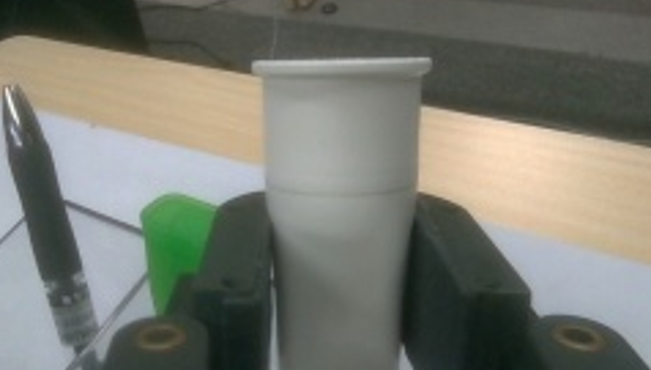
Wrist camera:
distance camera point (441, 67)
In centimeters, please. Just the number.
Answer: 152.3
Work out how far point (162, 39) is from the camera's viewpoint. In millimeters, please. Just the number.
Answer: 1744
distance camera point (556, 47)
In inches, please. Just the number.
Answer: 60.5
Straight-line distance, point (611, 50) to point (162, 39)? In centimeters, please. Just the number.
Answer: 120.7
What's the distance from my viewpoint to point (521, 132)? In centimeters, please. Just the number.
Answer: 35.4
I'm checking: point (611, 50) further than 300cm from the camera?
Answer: nope
